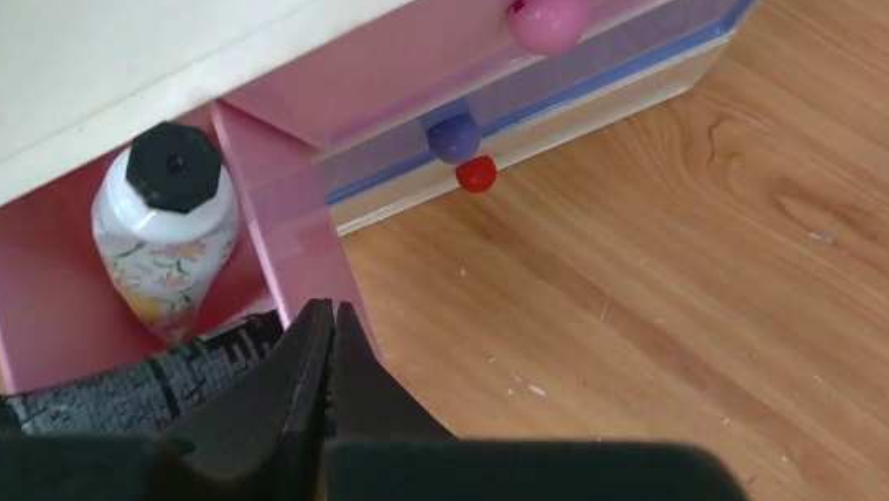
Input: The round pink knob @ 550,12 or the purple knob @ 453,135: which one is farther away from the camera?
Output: purple knob
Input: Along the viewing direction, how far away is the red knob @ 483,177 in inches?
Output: 13
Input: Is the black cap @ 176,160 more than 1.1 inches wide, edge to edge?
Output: No.
